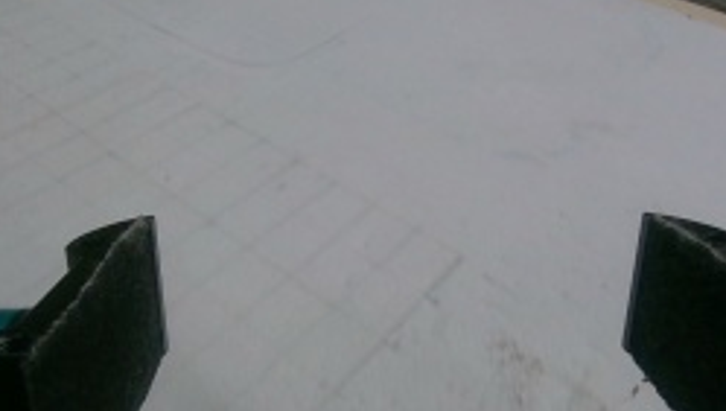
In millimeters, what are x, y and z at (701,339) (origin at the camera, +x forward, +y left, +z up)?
(87, -46, -18)

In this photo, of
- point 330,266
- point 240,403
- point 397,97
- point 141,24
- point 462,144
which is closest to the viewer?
point 240,403

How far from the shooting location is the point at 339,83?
30.1 cm

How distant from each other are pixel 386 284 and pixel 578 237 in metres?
0.077

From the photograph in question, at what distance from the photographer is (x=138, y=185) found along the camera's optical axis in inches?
9.35

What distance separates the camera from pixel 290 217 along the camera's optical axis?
9.11 inches

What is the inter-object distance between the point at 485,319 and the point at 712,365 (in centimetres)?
12.1

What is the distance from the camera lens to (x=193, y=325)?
0.192m

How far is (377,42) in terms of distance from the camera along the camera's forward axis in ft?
1.096

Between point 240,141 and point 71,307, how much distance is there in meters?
0.198

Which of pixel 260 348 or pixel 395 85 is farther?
pixel 395 85

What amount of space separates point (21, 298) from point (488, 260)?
0.509 feet

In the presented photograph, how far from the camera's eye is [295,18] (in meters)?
0.346

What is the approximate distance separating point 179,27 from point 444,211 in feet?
0.598

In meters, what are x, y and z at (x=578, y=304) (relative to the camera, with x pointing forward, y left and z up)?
(0.213, -0.071, -0.033)

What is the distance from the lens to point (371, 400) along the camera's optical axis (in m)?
0.179

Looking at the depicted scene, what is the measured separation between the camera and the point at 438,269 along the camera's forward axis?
0.719 ft

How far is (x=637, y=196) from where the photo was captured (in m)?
0.257

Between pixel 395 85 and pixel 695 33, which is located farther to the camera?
pixel 695 33

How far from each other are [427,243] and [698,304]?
141 millimetres

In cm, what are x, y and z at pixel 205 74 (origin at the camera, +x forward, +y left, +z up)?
(29.8, 7.5, 6.2)

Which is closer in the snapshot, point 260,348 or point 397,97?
point 260,348

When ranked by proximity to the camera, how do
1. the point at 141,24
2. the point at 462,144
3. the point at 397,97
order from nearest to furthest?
the point at 462,144 → the point at 397,97 → the point at 141,24
